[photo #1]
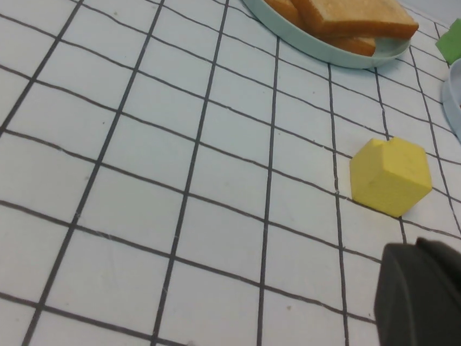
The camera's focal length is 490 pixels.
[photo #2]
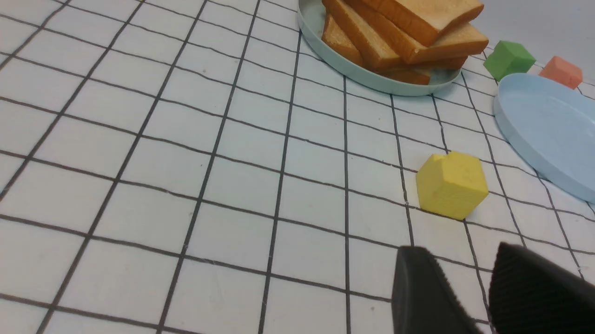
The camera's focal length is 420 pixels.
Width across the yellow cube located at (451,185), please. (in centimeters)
5.3
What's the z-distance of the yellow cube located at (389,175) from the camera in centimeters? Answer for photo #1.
28.9
